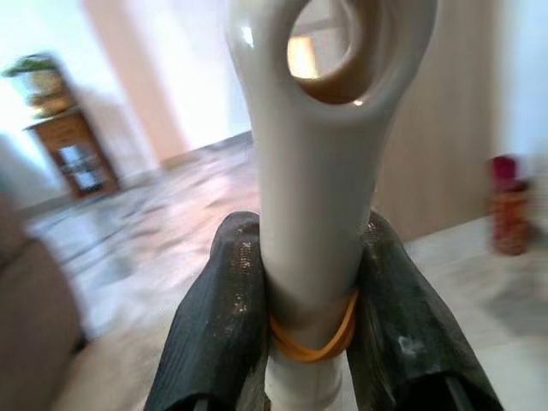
Tell me: the surface at [304, 319] or the surface at [508, 324], which is nearer the camera? Tell me briefly.
Answer:
The closer one is the surface at [304, 319].
Does the gap between the lens and the surface at [336, 343] exceed 3.6 cm?
Answer:
Yes
How distant is the surface at [322, 337] from the surface at [304, 319], in cm? Tell me briefly.
Answer:
~0.5 cm
the depth at the surface at [322, 337], in cm? Tell me briefly.
Answer:
The depth is 6.9 cm.
What's the camera's distance to the surface at [335, 348], in cm? Tell me briefly.
Answer:
6.8 cm.
Give me the depth of the surface at [344, 310]. In cm, please. Tell me briefly.
Answer:
The depth is 6.8 cm.
What's the distance from my viewpoint to the surface at [282, 48], in cm? Tell me briefly.
Answer:
I'd estimate 6.9 cm.
how far away is the surface at [508, 324] from the surface at [282, 48]
In cm, please. Tell me briefly.
Answer:
The distance is about 108.7 cm.
